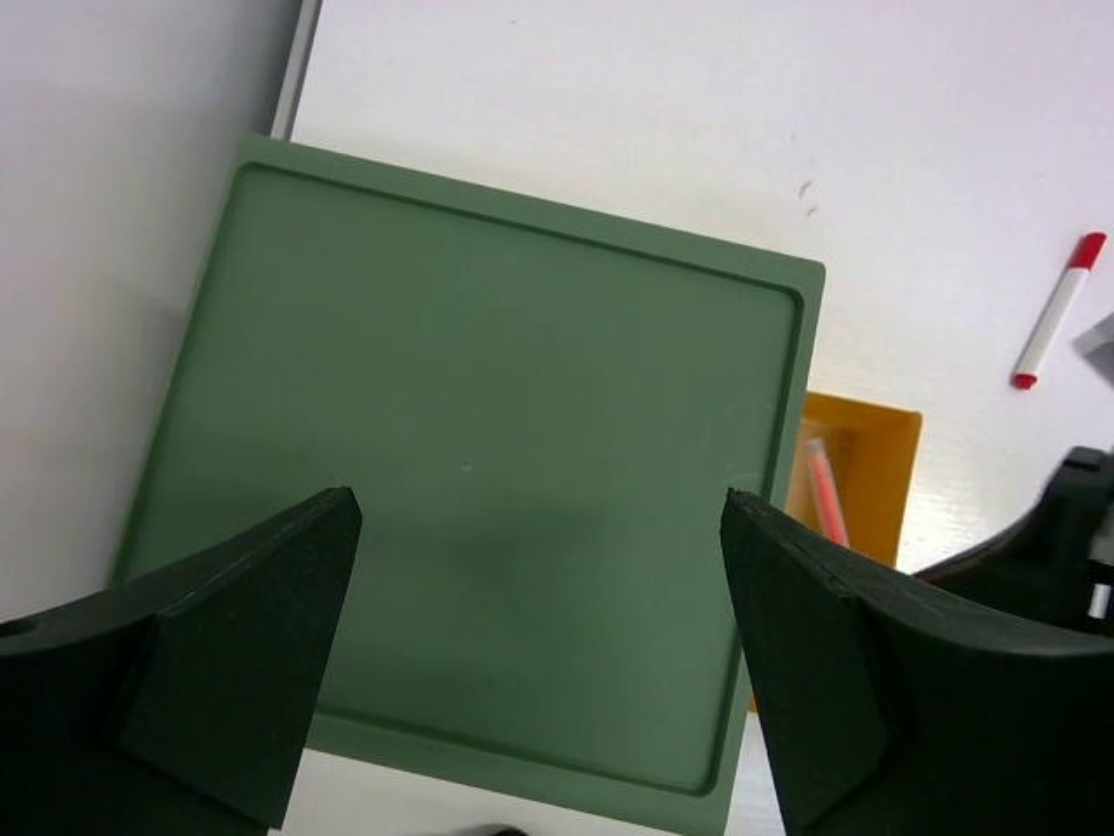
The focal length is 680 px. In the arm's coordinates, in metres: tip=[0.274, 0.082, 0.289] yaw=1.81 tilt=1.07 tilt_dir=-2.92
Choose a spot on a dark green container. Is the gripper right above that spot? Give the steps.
Dark green container: pixel (470, 490)
Spot straight below the gripper: (535, 519)
Gap right in the picture ≈ -0.020 m
Gap up in the picture ≈ 0.009 m
Picture right, in the arm's axes = (cos(yaw), sin(yaw)) = (cos(1.81), sin(1.81)) = (-0.237, 0.972)
Picture up, in the arm's axes = (-sin(yaw), cos(yaw)) = (-0.972, -0.237)
Move = gap right × picture right + gap up × picture up = -0.020 × (-0.237, 0.972) + 0.009 × (-0.972, -0.237) = (-0.004, -0.022) m
Goal = tip + move = (0.274, 0.082) + (-0.004, -0.022) = (0.270, 0.060) m
Distance to move = √((-0.004)² + (-0.022)²) = 0.022 m
Lined up (within 0.02 m)? 0.022 ≥ 0.02, so no
